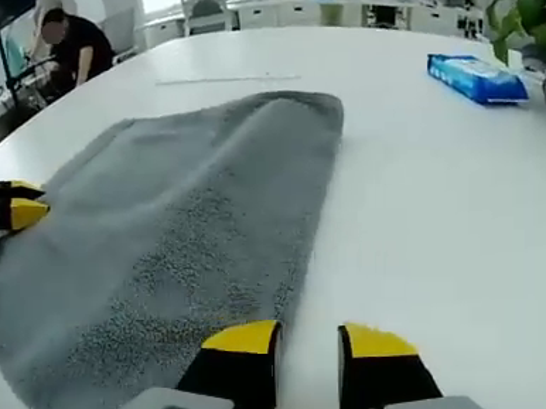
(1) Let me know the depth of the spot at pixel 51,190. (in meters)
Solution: About 0.286 m.
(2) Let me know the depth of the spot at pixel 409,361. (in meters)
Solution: About 0.075 m.
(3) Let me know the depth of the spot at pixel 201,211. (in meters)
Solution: About 0.201 m.
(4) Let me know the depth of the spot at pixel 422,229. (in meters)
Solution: About 0.189 m.
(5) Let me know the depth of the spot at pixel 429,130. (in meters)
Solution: About 0.288 m.
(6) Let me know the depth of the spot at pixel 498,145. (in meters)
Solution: About 0.255 m.
